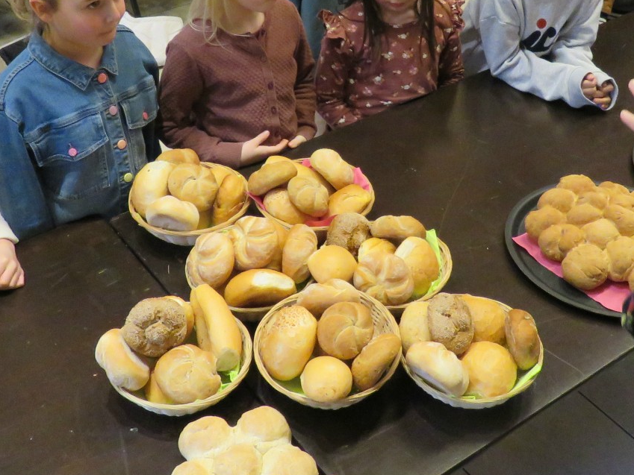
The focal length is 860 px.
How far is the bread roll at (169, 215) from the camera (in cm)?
142.4
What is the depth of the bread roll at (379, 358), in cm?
117.4
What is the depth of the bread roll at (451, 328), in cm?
121.9
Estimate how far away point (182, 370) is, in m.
1.17
